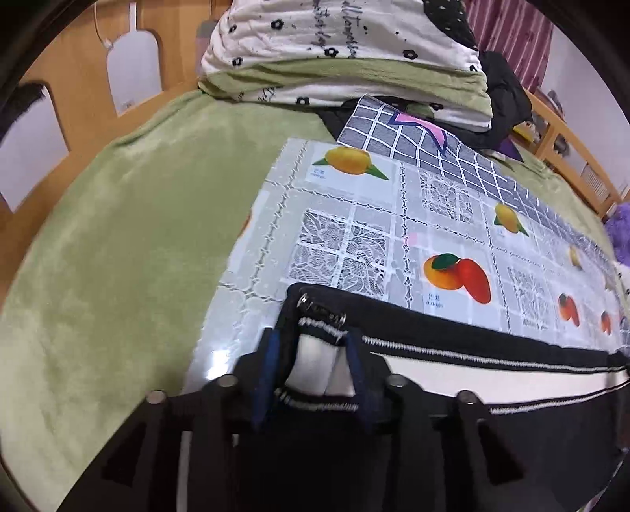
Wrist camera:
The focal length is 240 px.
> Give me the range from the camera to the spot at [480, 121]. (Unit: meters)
About 0.334 meters.
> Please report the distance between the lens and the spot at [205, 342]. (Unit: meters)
About 0.147 meters.
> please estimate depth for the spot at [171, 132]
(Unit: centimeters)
About 31.0 centimeters.
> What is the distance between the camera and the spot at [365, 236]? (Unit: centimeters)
About 21.2 centimeters.
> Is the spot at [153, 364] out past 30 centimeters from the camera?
No.
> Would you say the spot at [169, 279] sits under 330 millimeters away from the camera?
Yes.
